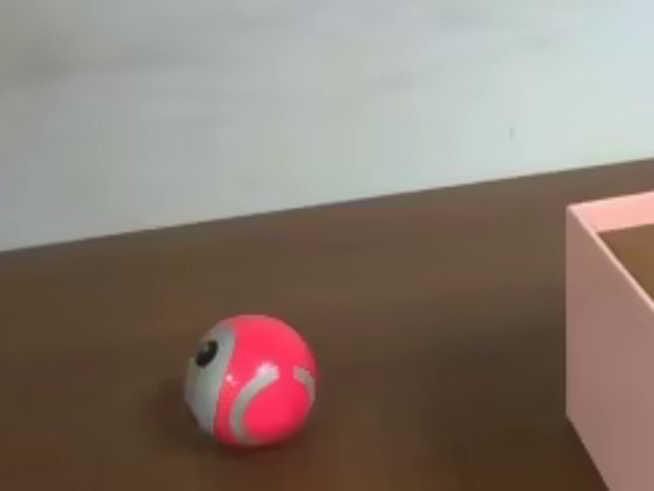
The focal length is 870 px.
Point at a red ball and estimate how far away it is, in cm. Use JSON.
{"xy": [254, 361], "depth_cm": 37.8}
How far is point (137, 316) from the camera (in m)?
0.519
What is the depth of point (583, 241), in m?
0.335
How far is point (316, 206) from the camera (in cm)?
62.8
